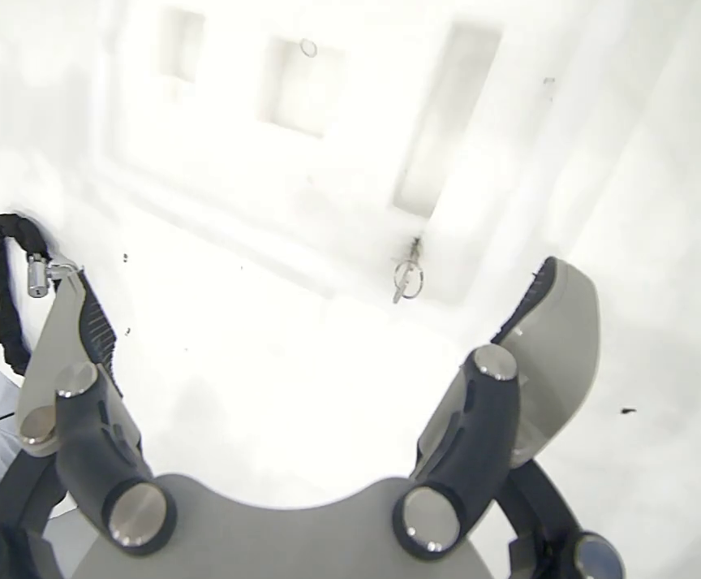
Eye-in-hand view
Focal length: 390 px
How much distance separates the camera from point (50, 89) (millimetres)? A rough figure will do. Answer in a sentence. From where the picture was taken, point (50, 89) is about 312 millimetres away.
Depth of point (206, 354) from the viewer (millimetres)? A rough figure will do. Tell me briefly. The camera depth at point (206, 354) is 353 millimetres.
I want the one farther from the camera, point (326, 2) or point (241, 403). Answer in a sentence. From the camera's viewpoint, the farther of point (326, 2) and point (241, 403) is point (241, 403).
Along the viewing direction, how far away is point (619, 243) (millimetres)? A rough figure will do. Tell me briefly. Along the camera's viewing axis, point (619, 243) is 220 millimetres out.
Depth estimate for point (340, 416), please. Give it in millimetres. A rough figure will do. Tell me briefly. The camera is separated from point (340, 416) by 323 millimetres.
